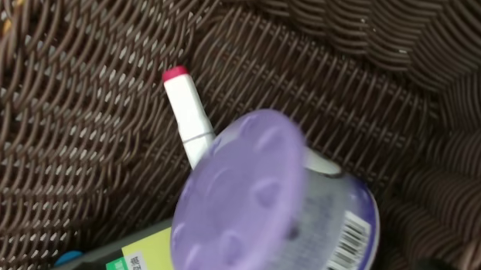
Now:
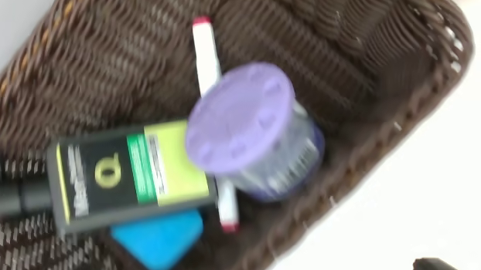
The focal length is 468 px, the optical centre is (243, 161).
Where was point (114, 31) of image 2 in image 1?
[49, 118]
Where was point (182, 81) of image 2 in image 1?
[168, 153]
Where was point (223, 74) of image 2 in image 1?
[216, 135]
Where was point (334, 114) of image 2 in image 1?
[385, 159]
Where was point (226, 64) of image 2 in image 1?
[220, 121]
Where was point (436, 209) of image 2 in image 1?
out of view
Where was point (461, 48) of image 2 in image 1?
out of view
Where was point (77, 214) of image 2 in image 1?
out of view
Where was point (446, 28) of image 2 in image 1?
out of view
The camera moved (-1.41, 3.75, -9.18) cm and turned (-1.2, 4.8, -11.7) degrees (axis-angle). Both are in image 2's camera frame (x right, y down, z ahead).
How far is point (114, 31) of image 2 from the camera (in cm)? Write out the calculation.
Match in image 1: (49, 118)
Lens distortion: small
With the camera's turn undone = (49, 118) rotated by (1.2, -4.8, 11.7) degrees = (15, 62)
Parallax in x = 15 - 114 = -99 px
Pixels from centre = 15 - 243 = -228 px
Depth = (focal length * move right - pixels from centre * move ahead) / parallax = (468 * (-1.41) - (-228) * (-9.18)) / (-99) = (-659.88 - 2093.04) / (-99) = -2752.92 / (-99) = 27.8 cm
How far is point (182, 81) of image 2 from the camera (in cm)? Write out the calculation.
Match in image 1: (168, 153)
Lens distortion: small
With the camera's turn undone = (168, 153) rotated by (1.2, -4.8, 11.7) degrees = (132, 124)
Parallax in x = 132 - 182 = -50 px
Pixels from centre = 132 - 243 = -111 px
Depth = (focal length * move right - pixels from centre * move ahead) / parallax = (468 * (-1.41) - (-111) * (-9.18)) / (-50) = (-659.88 - 1018.98) / (-50) = -1678.86 / (-50) = 33.6 cm
